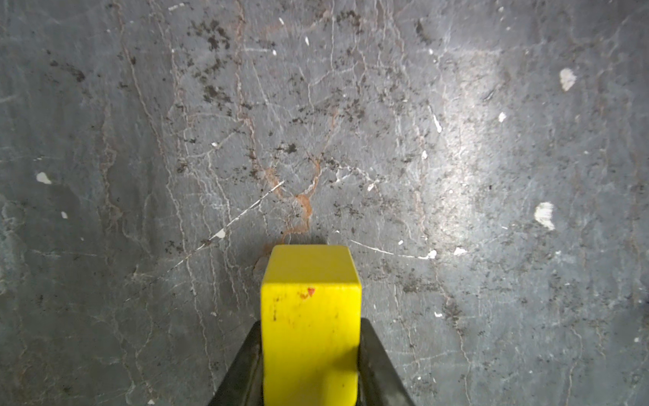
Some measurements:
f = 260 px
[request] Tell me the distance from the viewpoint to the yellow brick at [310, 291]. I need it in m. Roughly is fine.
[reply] 0.07 m from the camera.
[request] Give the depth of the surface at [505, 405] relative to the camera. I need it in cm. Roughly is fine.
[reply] About 14 cm from the camera.
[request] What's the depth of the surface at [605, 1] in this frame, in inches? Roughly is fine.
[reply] The depth is 4 in.
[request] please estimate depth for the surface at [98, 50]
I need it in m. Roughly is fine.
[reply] 0.09 m.
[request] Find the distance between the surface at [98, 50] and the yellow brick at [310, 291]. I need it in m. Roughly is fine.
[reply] That's roughly 0.12 m.
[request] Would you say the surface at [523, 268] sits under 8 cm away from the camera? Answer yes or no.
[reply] no
